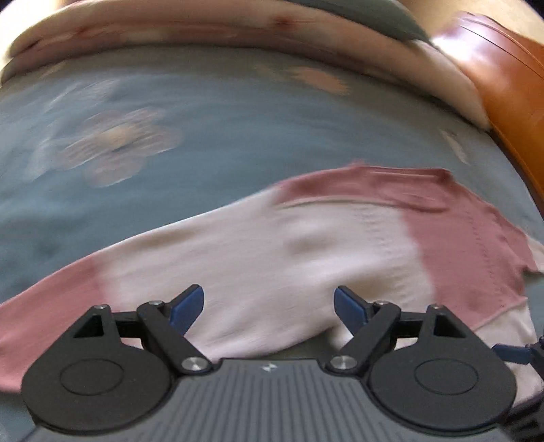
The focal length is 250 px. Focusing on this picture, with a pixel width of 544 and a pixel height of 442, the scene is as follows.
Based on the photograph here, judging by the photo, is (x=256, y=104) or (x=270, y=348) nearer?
(x=270, y=348)

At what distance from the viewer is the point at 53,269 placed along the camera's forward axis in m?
0.176

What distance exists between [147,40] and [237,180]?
625mm

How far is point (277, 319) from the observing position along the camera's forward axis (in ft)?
0.639

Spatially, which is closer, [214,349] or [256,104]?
[214,349]

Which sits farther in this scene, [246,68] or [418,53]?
[418,53]

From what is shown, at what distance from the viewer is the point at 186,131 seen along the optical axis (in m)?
0.319

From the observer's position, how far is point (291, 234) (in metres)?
0.240

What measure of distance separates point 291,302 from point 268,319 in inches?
0.95

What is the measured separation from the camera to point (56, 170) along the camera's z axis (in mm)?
240

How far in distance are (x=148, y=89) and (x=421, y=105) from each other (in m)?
0.773

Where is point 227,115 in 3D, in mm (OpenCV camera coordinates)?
(-64, -174, 358)

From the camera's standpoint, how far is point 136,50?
50.2 cm

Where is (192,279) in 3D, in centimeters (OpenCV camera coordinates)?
(-6.3, 4.3, 20.0)

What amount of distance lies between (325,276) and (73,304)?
0.743 ft

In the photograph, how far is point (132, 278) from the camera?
0.189 metres

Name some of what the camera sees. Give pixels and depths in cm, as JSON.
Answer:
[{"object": "sweater", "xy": [272, 255], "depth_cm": 22.6}]

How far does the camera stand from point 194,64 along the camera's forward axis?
46.7 cm
